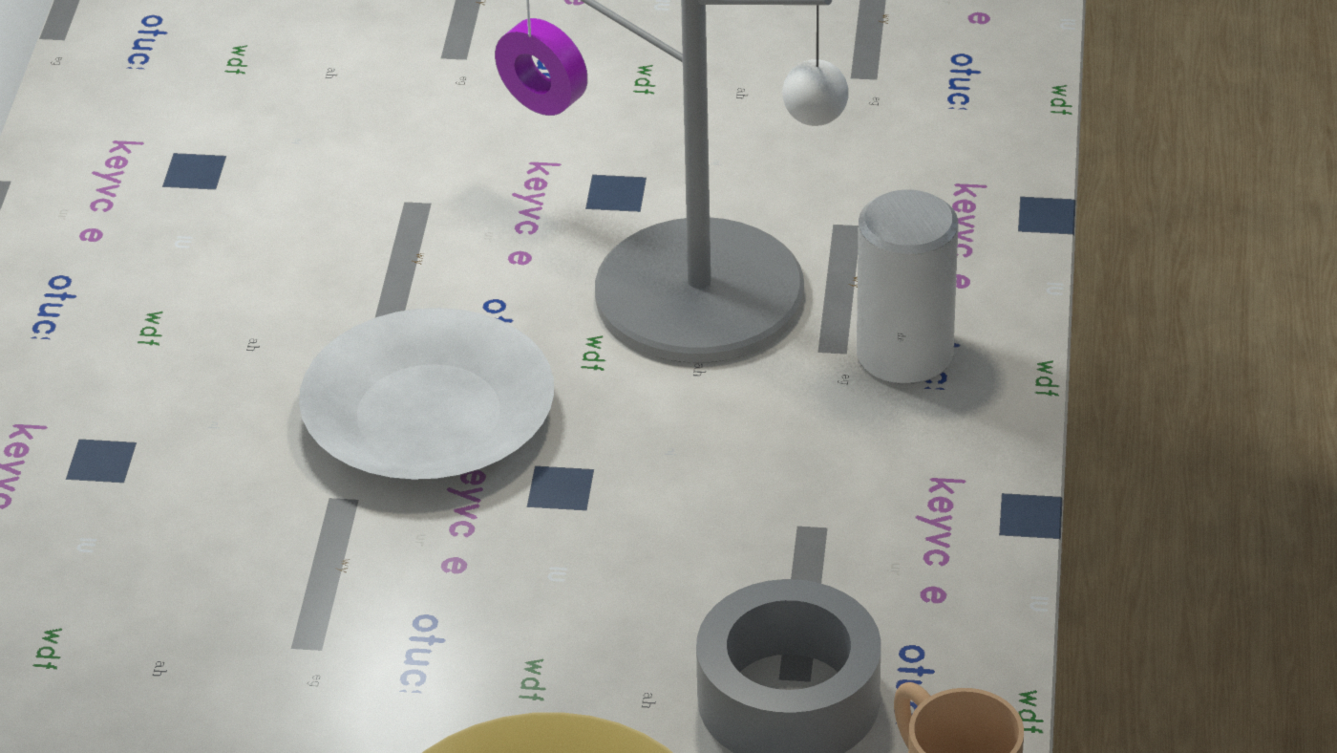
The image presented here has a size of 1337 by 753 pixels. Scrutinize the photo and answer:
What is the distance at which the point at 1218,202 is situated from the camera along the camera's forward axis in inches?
162.58

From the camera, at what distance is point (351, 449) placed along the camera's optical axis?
2.49 metres

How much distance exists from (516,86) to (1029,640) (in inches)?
21.69

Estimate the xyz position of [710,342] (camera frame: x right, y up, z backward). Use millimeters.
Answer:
(29, 23, -2559)

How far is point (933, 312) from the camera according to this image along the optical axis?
98.49 inches

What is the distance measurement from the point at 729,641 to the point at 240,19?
2.610ft

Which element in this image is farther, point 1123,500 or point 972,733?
point 1123,500

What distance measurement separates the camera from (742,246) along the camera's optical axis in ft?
8.64

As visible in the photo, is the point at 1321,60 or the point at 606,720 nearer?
the point at 606,720

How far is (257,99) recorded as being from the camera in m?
2.79

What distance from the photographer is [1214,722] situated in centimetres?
355.3

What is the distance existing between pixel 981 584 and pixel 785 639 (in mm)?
140

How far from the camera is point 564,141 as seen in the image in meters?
2.75

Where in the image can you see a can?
[906,286]

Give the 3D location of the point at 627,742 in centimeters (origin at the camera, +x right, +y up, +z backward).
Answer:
(-2.5, -22.1, -228.0)

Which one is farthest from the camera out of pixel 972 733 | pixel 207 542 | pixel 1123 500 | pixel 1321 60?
pixel 1321 60

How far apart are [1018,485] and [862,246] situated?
0.19m

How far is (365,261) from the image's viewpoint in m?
2.65
